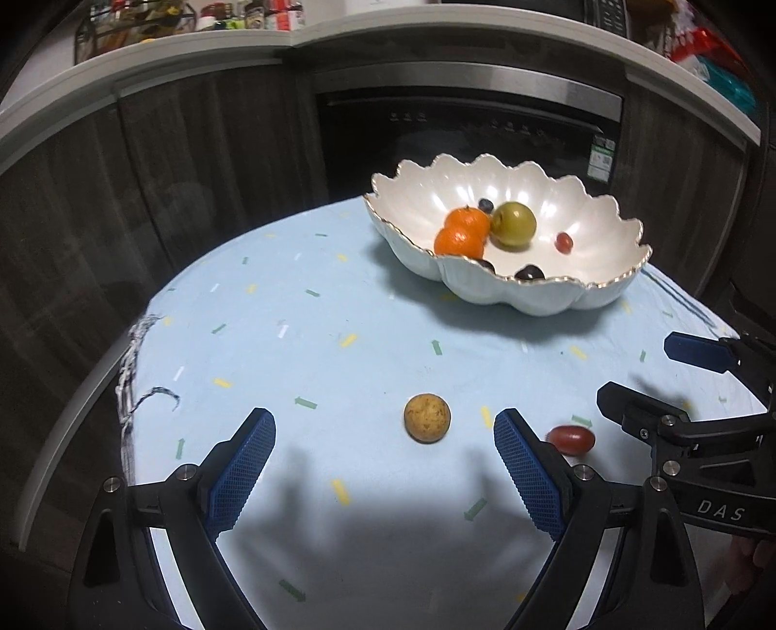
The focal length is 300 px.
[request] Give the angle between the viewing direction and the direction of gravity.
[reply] 47 degrees
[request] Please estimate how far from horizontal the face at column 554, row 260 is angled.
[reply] 5 degrees
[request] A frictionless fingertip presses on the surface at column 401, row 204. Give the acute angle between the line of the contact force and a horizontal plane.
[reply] 38 degrees
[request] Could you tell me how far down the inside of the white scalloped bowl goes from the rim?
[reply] 60mm
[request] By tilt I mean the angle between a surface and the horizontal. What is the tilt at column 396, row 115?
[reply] 88 degrees
